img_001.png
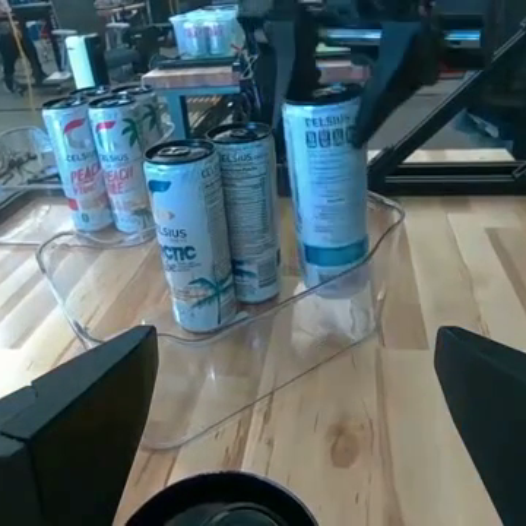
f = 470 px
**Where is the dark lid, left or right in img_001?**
Left

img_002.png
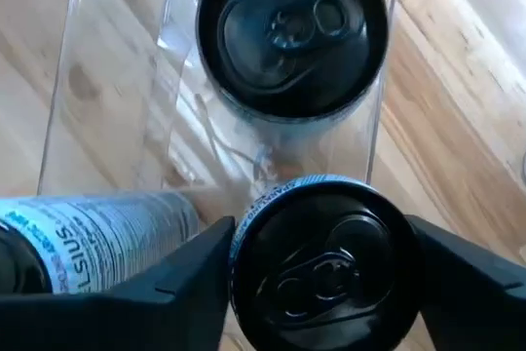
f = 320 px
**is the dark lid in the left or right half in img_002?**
Left

